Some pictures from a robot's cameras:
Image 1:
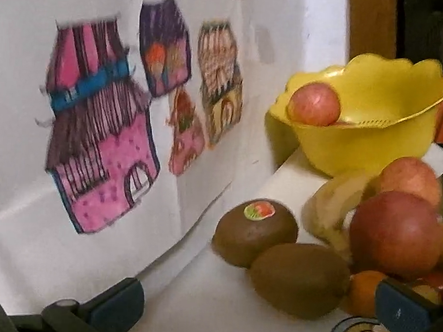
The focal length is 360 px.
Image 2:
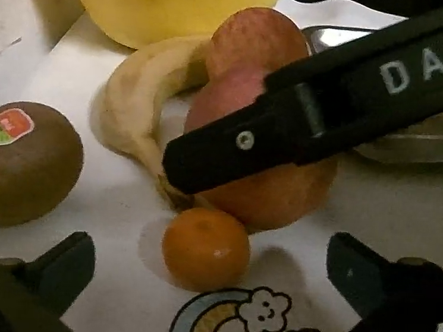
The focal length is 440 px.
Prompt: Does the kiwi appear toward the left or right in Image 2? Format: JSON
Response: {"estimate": "left"}

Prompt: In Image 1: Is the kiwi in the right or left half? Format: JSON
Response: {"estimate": "right"}

